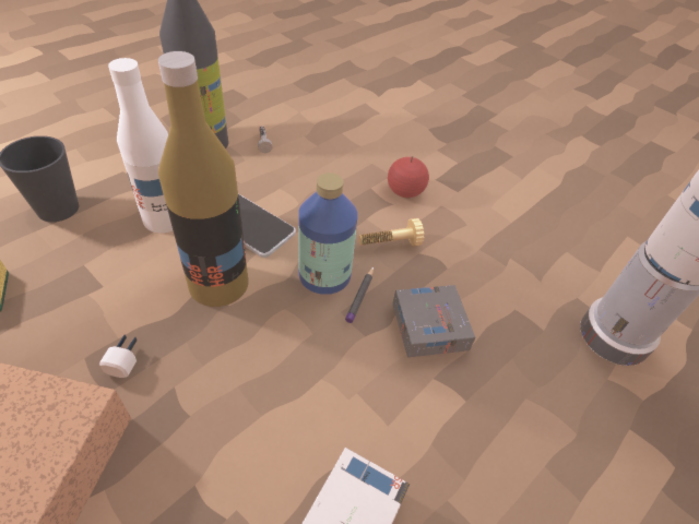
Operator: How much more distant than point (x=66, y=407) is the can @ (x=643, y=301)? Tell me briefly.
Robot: That's about 3.1 in.
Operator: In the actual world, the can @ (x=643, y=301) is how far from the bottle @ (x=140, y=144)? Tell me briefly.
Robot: It's about 23.5 in.
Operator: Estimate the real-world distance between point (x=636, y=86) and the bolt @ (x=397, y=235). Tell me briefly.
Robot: roughly 30.0 in
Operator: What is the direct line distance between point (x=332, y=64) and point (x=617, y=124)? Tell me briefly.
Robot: I'd say 22.9 in.
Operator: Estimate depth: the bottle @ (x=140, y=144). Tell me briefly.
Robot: 23.7 in, roughly.
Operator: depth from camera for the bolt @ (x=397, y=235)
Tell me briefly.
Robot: About 27.7 in.
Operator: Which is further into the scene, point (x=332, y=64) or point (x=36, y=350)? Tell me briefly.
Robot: Point (x=332, y=64), by depth.
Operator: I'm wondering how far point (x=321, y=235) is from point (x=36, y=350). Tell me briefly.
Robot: Close to 13.7 in.
